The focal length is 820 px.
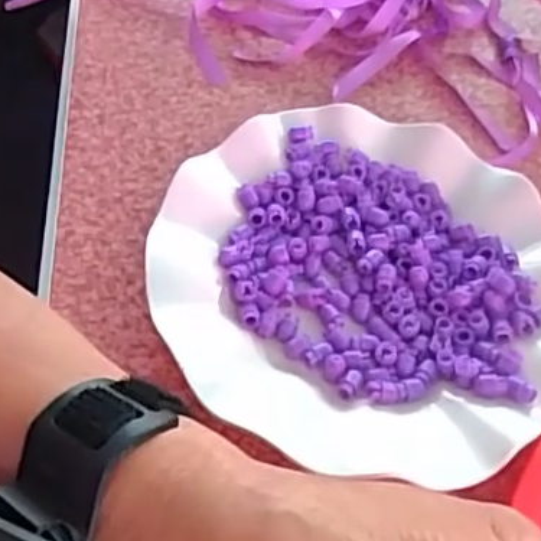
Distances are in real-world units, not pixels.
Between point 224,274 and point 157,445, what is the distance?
134 mm

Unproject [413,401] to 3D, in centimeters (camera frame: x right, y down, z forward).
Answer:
(5.6, 5.0, 33.7)

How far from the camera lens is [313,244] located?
374mm

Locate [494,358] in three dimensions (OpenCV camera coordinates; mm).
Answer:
(89, 34, 343)

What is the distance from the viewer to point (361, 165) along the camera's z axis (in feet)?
1.301

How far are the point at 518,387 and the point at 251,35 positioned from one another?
25.3 cm

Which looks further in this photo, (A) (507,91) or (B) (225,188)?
(A) (507,91)

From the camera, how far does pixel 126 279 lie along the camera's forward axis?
1.206 ft

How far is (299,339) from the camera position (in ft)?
1.140

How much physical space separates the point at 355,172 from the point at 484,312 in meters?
0.089

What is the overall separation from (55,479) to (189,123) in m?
0.234

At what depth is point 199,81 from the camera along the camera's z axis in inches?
17.61

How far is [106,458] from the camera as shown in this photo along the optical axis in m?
0.234

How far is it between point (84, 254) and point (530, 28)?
1.031 ft

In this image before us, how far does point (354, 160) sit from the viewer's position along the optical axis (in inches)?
15.63

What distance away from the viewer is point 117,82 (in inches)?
17.37

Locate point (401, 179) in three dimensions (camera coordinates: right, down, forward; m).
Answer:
(0.063, -0.045, 0.396)

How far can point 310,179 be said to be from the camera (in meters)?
0.387
